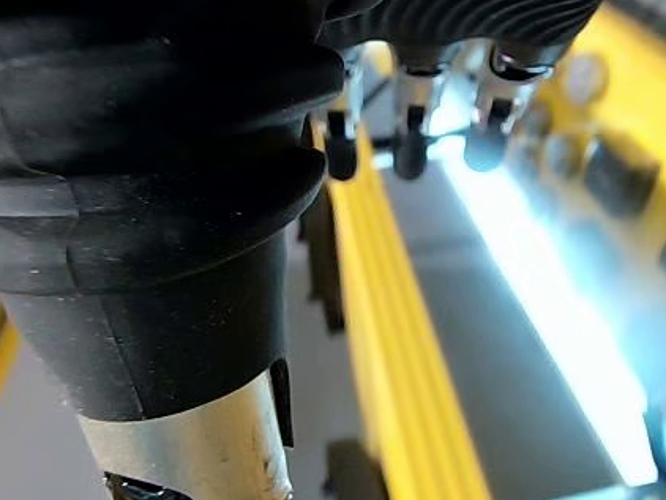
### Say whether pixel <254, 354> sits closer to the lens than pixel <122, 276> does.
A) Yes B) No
B

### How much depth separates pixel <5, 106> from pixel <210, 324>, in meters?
0.03 m.

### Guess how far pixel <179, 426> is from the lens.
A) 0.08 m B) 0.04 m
A

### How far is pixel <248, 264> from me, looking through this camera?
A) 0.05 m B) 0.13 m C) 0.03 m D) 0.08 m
D

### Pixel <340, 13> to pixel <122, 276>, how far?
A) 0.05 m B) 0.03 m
A

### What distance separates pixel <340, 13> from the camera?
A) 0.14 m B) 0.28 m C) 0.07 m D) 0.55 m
C

